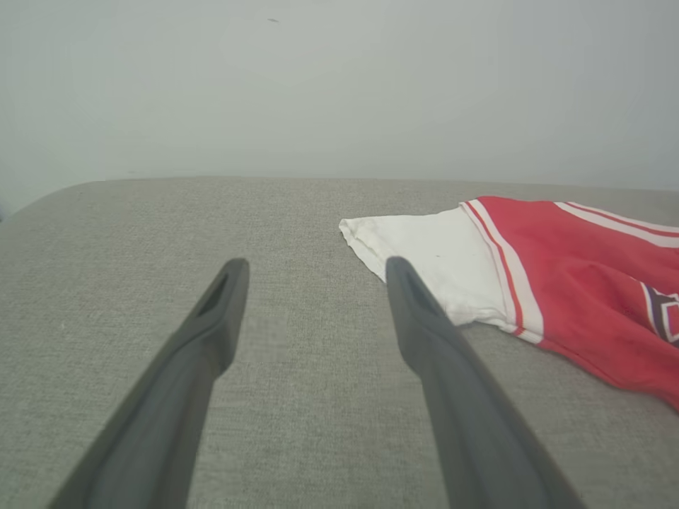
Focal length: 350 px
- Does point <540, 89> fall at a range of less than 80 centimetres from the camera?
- Yep.
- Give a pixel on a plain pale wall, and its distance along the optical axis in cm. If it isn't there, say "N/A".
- <303, 85>, 52 centimetres
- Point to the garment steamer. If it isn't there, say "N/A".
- N/A
